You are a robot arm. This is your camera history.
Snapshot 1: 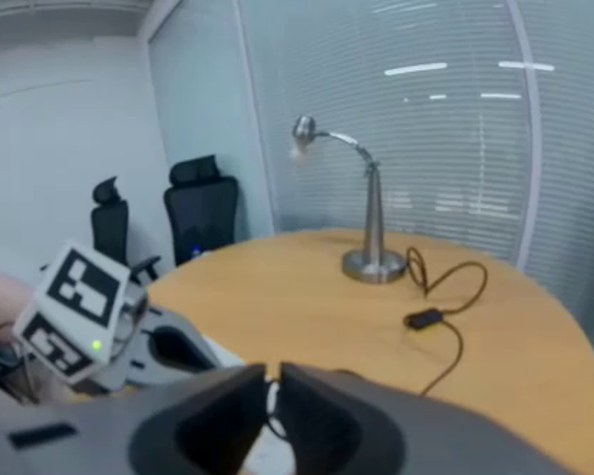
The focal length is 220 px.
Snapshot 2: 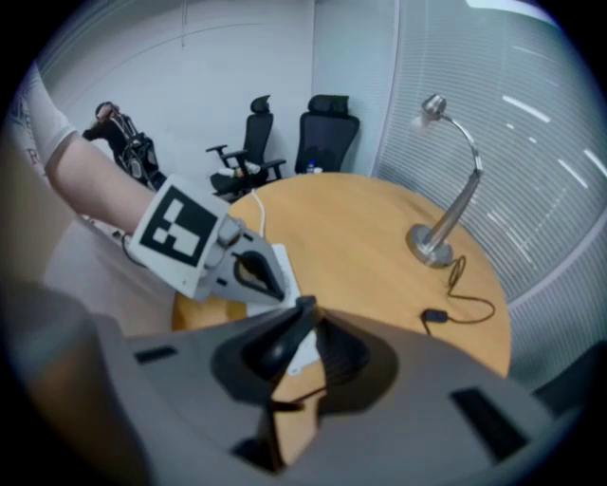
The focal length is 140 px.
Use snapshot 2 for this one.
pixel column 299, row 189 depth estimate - 52.6 centimeters
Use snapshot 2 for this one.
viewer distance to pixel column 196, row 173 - 148.0 centimeters
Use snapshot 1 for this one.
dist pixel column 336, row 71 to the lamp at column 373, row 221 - 65.7 centimeters
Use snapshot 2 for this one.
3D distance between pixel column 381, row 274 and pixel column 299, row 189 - 40.8 centimeters
